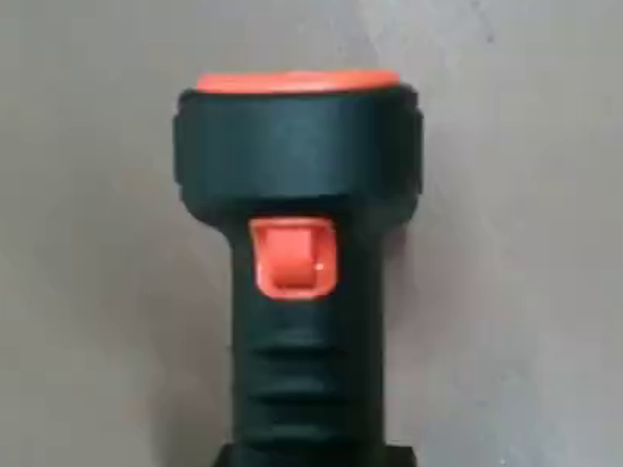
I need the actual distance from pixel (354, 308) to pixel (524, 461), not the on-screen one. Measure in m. They're about 0.098 m apart.
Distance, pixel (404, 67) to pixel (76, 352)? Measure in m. About 0.128 m.
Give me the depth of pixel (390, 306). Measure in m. Approximately 0.175 m.
